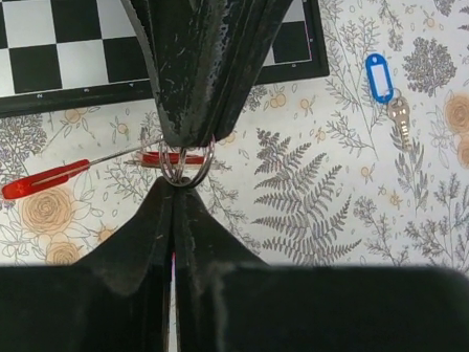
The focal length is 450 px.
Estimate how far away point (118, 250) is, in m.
0.085
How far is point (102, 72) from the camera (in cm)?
35.5
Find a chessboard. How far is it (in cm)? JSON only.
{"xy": [37, 47], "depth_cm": 34.5}
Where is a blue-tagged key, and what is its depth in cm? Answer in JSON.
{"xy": [376, 63], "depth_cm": 43.6}
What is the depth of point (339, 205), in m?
0.420
